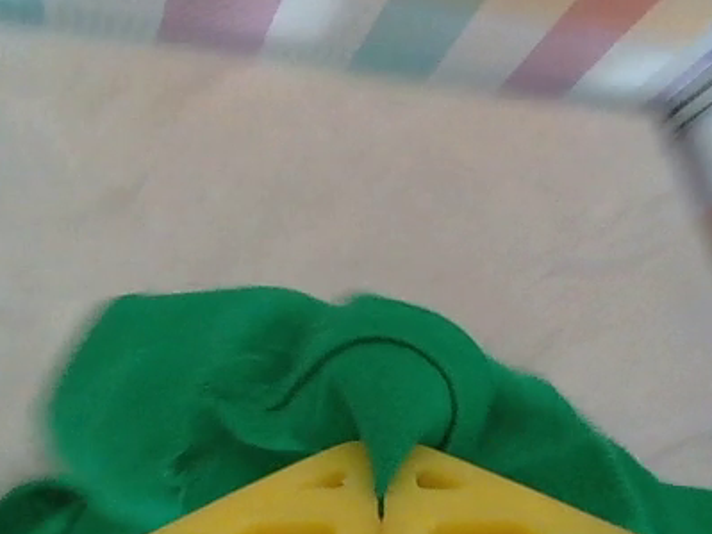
[request] As seen in the photo, which lies farther from the camera: point (614, 272) or point (18, 100)?
[A] point (18, 100)
[B] point (614, 272)
[reply] B
[request] Where along the depth axis is point (82, 116), counting from the camera?
[A] 103.9 cm
[B] 49.3 cm
[reply] B
[request] What's the range from the camera to point (687, 168)?
[A] 178.9 cm
[B] 121.0 cm
[C] 81.8 cm
[D] 264.6 cm
[reply] C
[request] Checking: how far is point (9, 91) from point (11, 181)?
[A] 7.0 cm
[B] 13.6 cm
[reply] A
[request] So how far is point (614, 272) from point (166, 177)?
[A] 58.2 cm
[B] 40.7 cm
[reply] B
